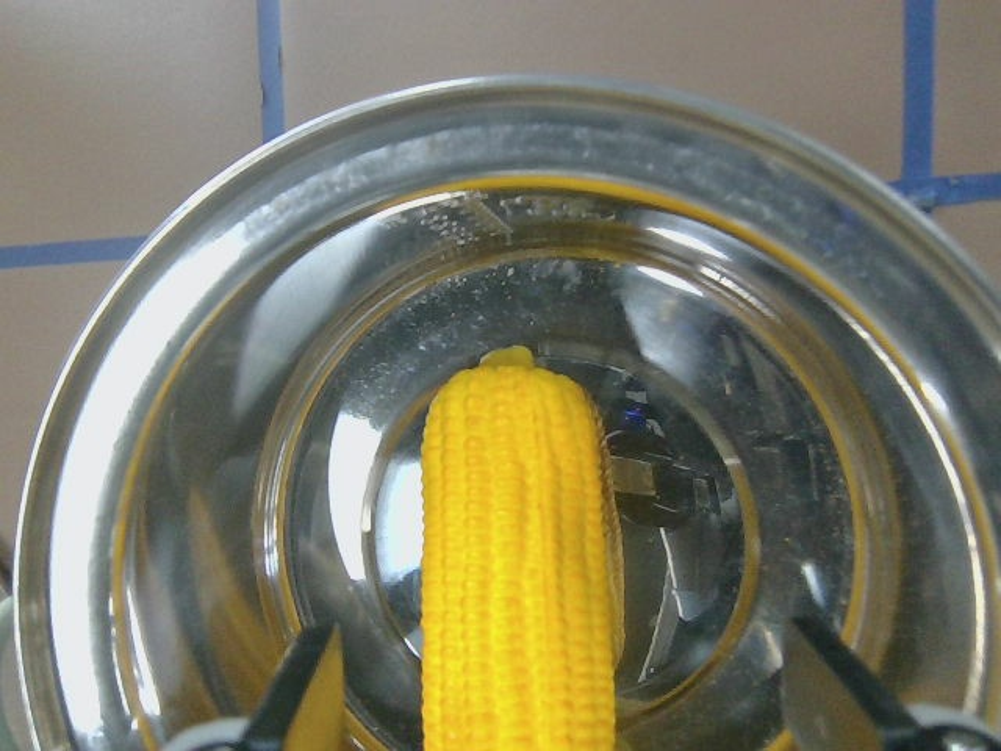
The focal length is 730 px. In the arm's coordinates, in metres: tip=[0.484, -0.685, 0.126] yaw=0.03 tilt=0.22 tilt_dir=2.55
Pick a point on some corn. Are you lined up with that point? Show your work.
Corn: at (523, 546)
Going straight down, the gripper lands at: (564, 619)
Gap right in the picture ≈ -0.010 m
Gap up in the picture ≈ 0.016 m
Picture right, in the arm's axes = (cos(yaw), sin(yaw)) = (cos(0.03), sin(0.03)) = (1.000, 0.030)
Picture up, in the arm's axes = (-sin(yaw), cos(yaw)) = (-0.030, 1.000)
Move = gap right × picture right + gap up × picture up = -0.010 × (1.000, 0.030) + 0.016 × (-0.030, 1.000) = (-0.010, 0.016) m
New position = tip + move = (0.484, -0.685) + (-0.010, 0.016) = (0.474, -0.669) m
Distance to move = √((-0.010)² + 0.016²) = 0.019 m
Lined up (within 0.02 m)? 0.019 < 0.02, so yes
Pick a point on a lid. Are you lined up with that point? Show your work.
Lid: at (776, 335)
Going straight down, the gripper lands at: (564, 619)
Gap right in the picture ≈ 0.057 m
Gap up in the picture ≈ 0.068 m
Picture right, in the arm's axes = (cos(yaw), sin(yaw)) = (cos(0.03), sin(0.03)) = (1.000, 0.030)
Picture up, in the arm's axes = (-sin(yaw), cos(yaw)) = (-0.030, 1.000)
Move = gap right × picture right + gap up × picture up = 0.057 × (1.000, 0.030) + 0.068 × (-0.030, 1.000) = (0.055, 0.070) m
New position = tip + move = (0.484, -0.685) + (0.055, 0.070) = (0.539, -0.615) m
Distance to move = √(0.055² + 0.070²) = 0.089 m
Lined up (within 0.02 m)? 0.089 ≥ 0.02, so no
